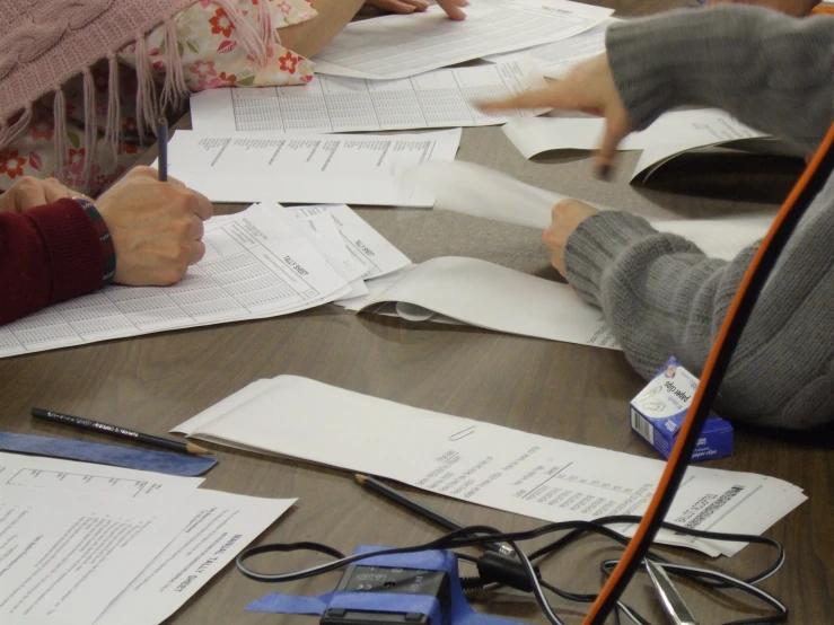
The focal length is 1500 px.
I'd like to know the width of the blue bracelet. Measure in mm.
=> Something like 10 millimeters.
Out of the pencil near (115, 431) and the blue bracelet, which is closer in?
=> Should be the pencil.
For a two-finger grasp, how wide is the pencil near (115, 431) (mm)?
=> It measures about 8 millimeters.
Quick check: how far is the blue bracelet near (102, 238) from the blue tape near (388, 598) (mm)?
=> Looks like 599 millimeters.
